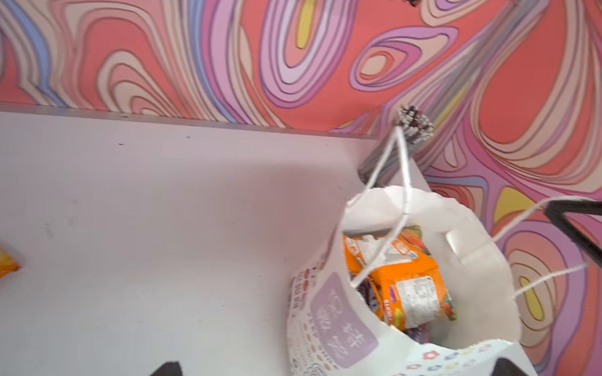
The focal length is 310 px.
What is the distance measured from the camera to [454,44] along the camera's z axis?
73.9 centimetres

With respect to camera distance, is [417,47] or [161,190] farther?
[417,47]

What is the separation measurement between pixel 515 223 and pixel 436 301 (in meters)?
0.48

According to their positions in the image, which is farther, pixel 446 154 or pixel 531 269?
pixel 446 154

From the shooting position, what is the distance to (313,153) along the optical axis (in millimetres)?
736

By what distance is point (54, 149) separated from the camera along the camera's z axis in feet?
1.69

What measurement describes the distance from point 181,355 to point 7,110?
45.8 centimetres

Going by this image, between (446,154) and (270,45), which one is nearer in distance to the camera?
(270,45)

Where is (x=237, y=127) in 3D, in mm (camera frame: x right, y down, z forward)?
(-137, -124, 709)

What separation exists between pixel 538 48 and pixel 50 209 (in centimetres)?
94.3

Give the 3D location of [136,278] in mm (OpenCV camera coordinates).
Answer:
(-223, 118, 441)

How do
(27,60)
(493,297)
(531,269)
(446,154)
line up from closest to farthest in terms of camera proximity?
(493,297) < (27,60) < (531,269) < (446,154)

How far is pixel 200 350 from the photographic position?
0.41 m

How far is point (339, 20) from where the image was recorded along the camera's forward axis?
0.62 m

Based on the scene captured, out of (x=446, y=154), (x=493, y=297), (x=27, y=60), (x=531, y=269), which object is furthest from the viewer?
(x=446, y=154)

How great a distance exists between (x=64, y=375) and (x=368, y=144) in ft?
2.41

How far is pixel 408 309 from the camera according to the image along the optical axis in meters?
0.33

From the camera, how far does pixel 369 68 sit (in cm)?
72.8

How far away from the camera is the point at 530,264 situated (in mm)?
651

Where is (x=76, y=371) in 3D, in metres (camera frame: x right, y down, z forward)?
(-0.251, 0.195, 0.363)

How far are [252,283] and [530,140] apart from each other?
0.66 metres

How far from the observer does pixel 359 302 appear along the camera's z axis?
23.6 centimetres

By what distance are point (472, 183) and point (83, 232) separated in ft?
2.73
